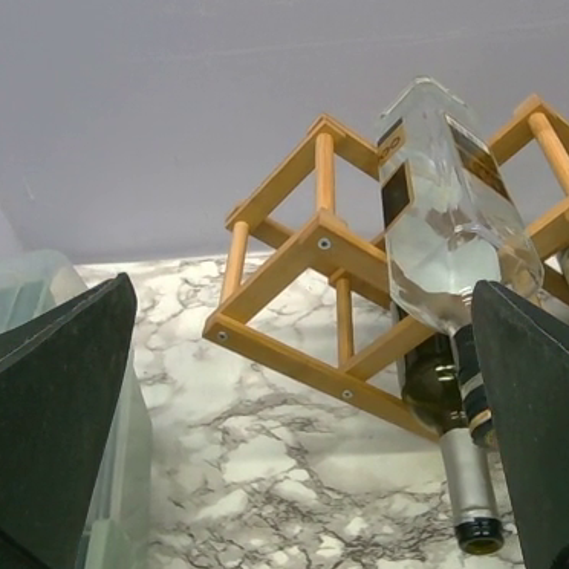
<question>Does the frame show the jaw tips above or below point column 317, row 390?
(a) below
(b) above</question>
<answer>b</answer>
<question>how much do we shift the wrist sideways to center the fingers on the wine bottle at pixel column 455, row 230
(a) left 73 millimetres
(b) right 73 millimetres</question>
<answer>b</answer>
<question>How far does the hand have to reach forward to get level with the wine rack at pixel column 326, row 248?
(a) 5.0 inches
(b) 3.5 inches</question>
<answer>a</answer>
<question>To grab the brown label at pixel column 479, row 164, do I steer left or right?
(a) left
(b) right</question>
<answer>b</answer>
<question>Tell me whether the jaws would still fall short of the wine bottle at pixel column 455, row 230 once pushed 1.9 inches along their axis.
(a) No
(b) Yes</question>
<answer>b</answer>
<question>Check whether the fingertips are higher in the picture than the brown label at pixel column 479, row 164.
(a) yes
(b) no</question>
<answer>b</answer>
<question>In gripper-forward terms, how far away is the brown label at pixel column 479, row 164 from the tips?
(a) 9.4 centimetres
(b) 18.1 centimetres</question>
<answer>b</answer>
